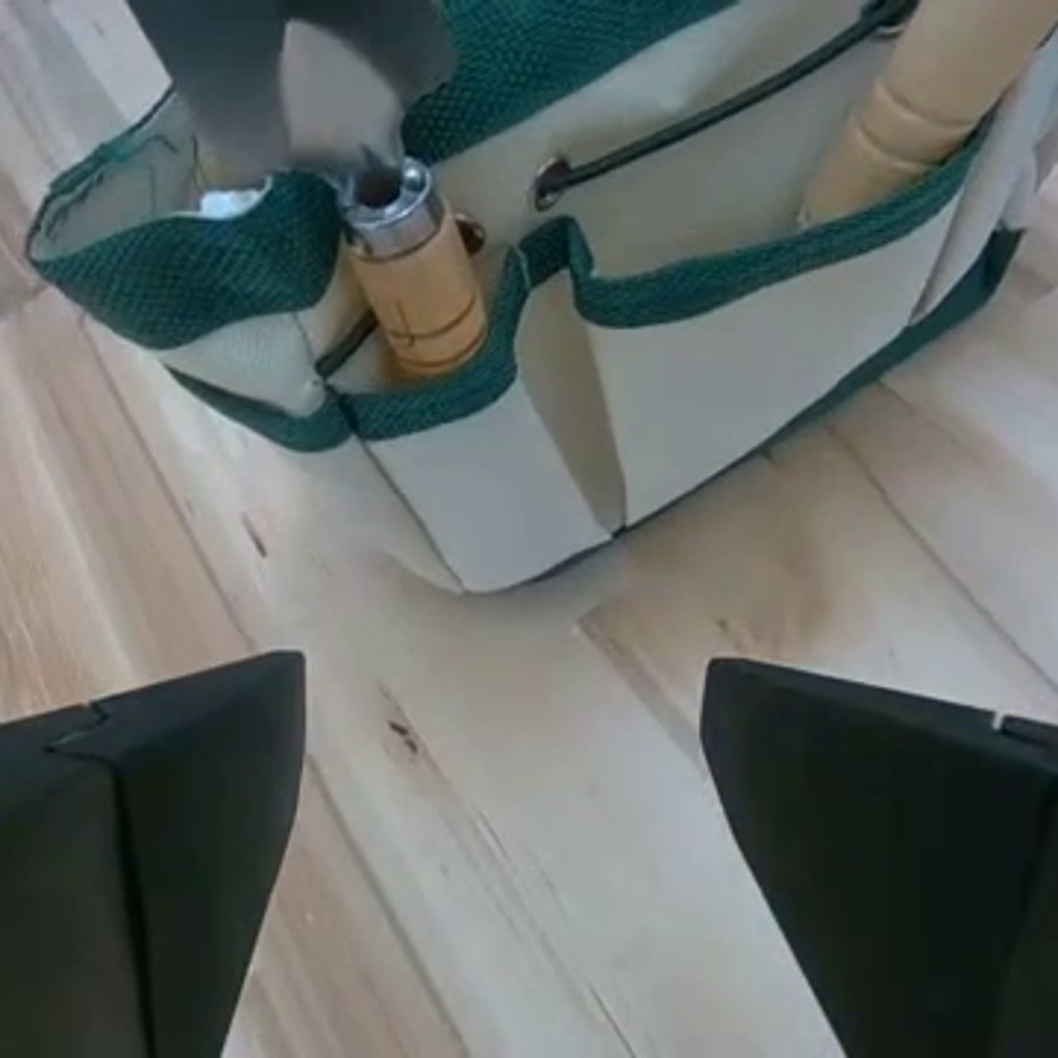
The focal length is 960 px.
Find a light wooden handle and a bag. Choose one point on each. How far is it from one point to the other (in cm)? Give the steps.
Light wooden handle: at (968, 42), depth ≈ 14.7 cm
Bag: at (695, 321), depth ≈ 17.9 cm
Gap in the image plane ≈ 5.0 cm
Depth gap = 17.9 − 14.7 = 3.2 cm
Total distance = √(gap in the image plane² + depth gap²) = √(5.0² + 3.2²) = 5.9 cm
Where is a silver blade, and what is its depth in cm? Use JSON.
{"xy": [295, 92], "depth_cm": 12.9}
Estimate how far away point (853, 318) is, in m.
0.19
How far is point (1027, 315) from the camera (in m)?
0.24
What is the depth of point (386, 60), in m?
0.13
